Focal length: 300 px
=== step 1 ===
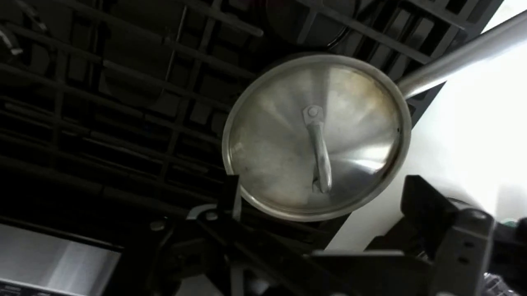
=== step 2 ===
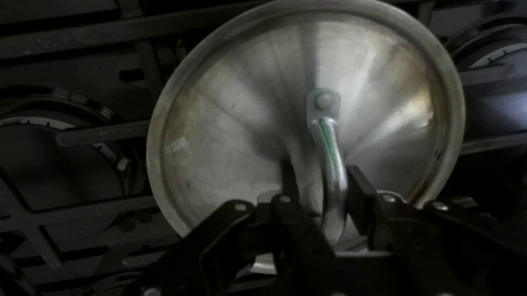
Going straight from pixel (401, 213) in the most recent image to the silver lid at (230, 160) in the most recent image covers 9.4 centimeters.
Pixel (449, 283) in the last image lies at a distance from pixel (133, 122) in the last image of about 15.8 centimeters.
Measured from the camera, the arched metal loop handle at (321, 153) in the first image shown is 26.0 centimeters away.
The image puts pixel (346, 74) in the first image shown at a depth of 27.2 centimeters.
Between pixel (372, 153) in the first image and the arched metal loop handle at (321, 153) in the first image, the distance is 7.9 centimeters.
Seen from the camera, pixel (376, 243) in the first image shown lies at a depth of 55.6 centimeters.
